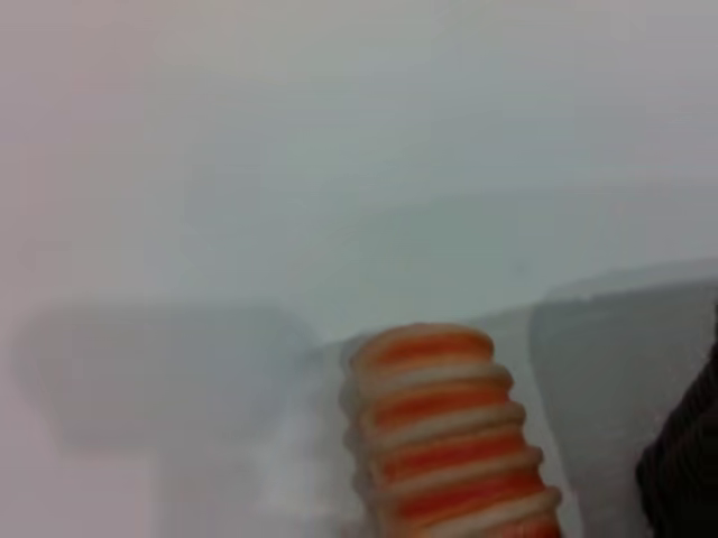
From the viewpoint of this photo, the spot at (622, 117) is 28.7 cm away.
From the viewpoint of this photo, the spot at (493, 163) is 27.5 cm away.
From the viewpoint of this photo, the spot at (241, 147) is 27.4 cm away.
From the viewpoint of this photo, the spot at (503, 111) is 28.4 cm away.
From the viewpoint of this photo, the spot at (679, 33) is 30.5 cm away.
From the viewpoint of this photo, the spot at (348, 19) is 29.9 cm away.
